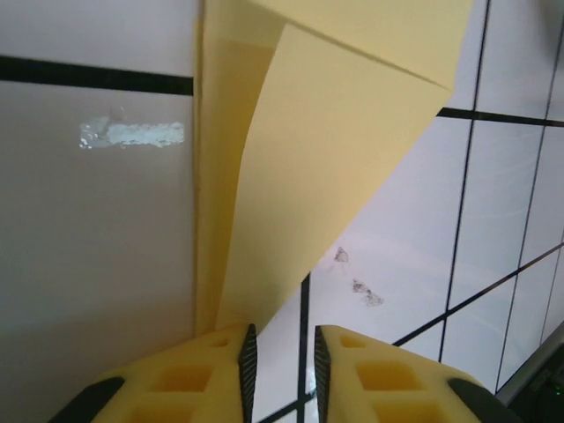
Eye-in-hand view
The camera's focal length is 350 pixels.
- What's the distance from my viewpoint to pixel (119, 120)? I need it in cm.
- Roughly 6.9 centimetres.
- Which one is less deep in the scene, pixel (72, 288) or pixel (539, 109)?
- pixel (72, 288)
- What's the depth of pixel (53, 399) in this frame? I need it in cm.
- 7.1 centimetres, roughly.
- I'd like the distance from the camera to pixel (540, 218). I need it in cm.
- Looks like 25.0 centimetres.
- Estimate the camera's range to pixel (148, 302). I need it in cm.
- It's about 8.0 centimetres away.
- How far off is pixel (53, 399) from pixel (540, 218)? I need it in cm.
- Roughly 29.8 centimetres in a straight line.
